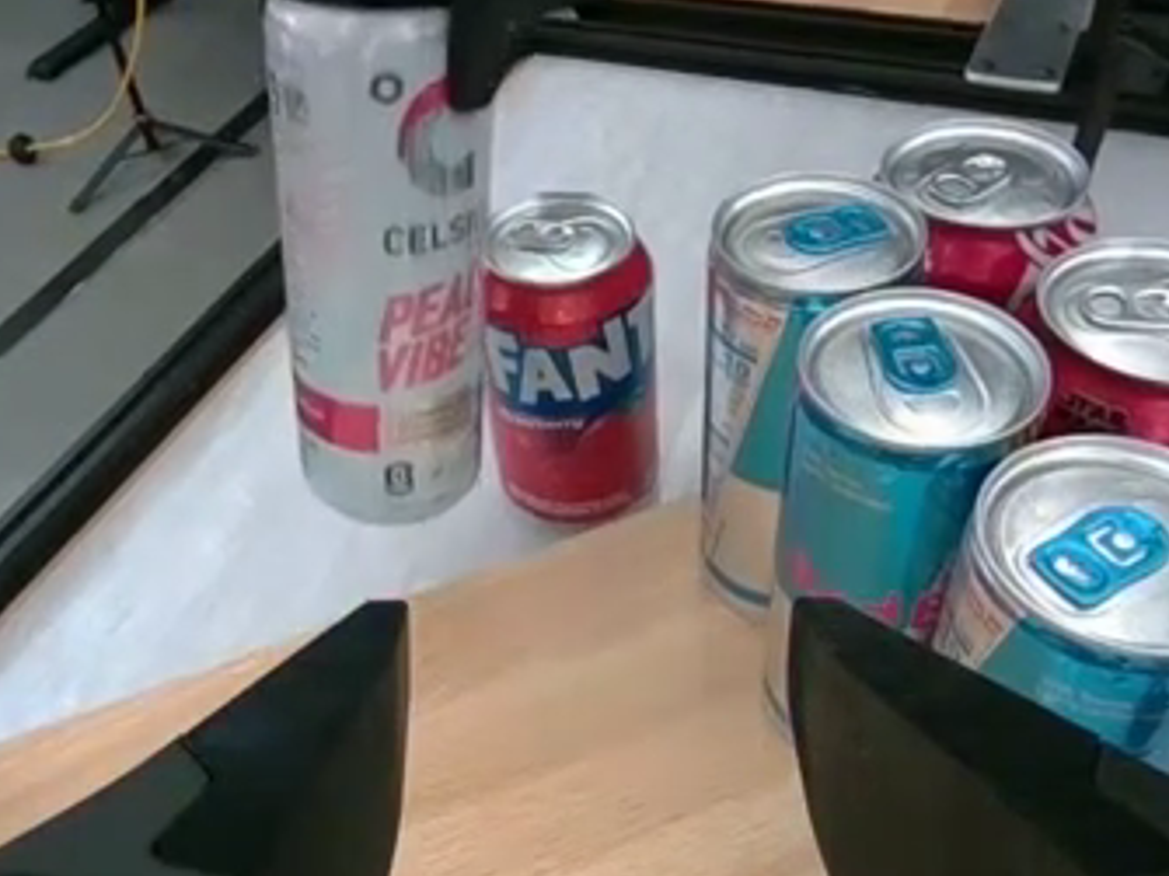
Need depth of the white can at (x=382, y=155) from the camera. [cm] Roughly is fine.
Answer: 27
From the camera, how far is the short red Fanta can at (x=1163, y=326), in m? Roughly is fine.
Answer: 0.26
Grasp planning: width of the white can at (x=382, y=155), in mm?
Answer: 51
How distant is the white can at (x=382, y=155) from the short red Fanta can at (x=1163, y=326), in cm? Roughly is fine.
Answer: 19
